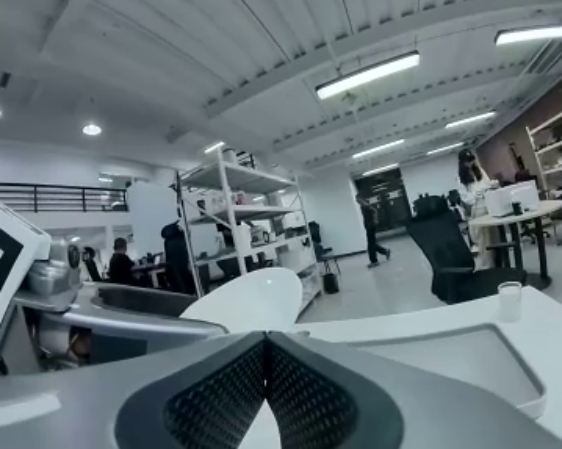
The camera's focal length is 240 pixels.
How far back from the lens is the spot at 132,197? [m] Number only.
6.02
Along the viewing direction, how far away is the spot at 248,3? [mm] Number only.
1375
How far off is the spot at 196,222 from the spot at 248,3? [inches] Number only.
75
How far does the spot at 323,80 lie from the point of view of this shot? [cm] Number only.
259
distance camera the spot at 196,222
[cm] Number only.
217
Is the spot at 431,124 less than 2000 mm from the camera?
no
